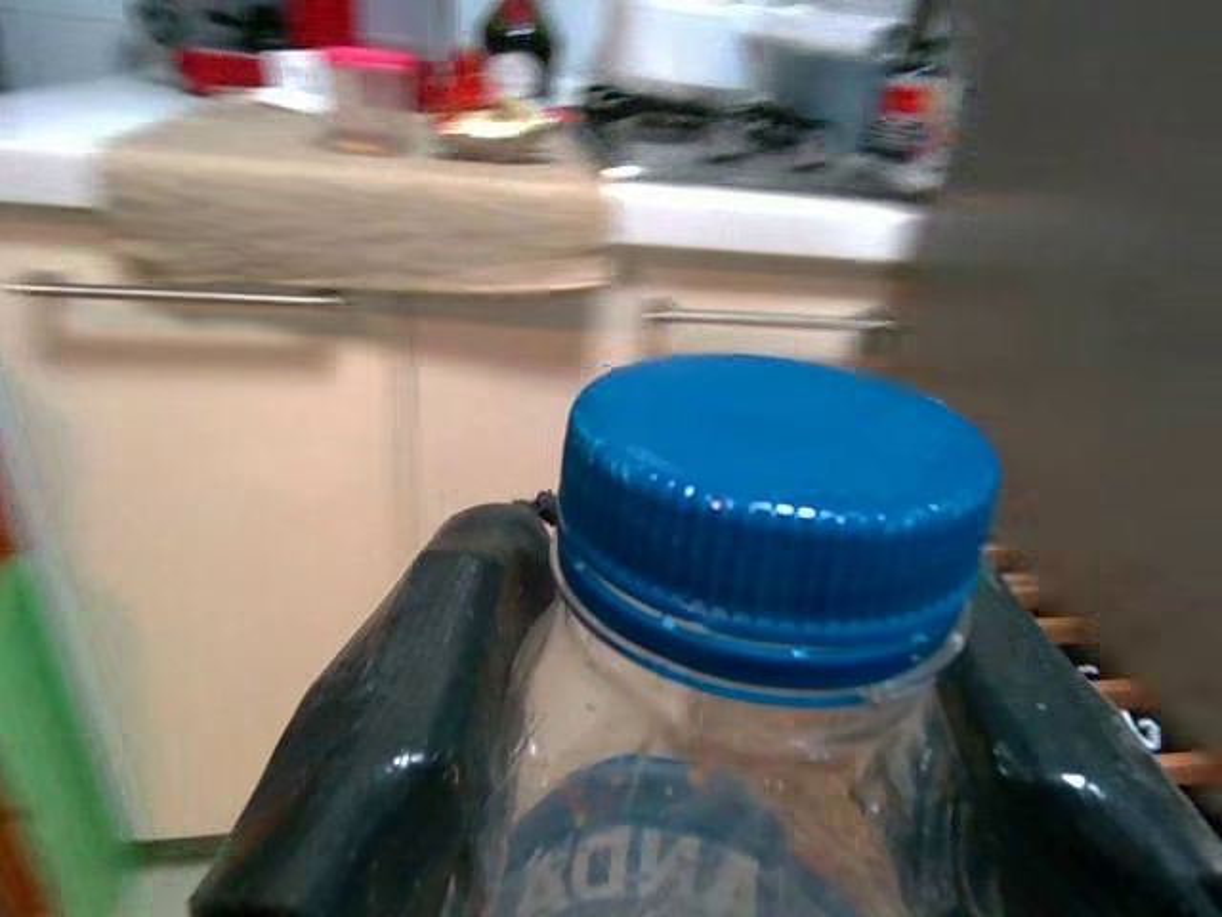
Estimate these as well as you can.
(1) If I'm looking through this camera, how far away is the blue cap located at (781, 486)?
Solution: Approximately 0.057 meters.
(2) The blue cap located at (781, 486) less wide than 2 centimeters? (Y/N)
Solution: N.
